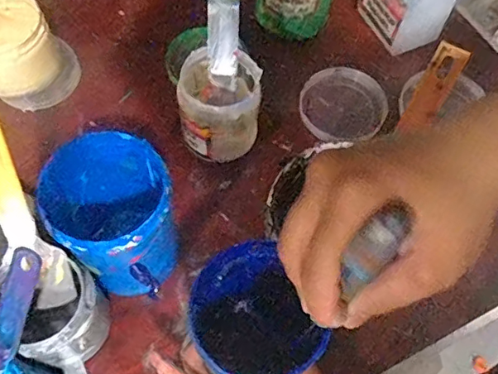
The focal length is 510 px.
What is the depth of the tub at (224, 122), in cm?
53.5
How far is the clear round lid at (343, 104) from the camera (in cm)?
60.0
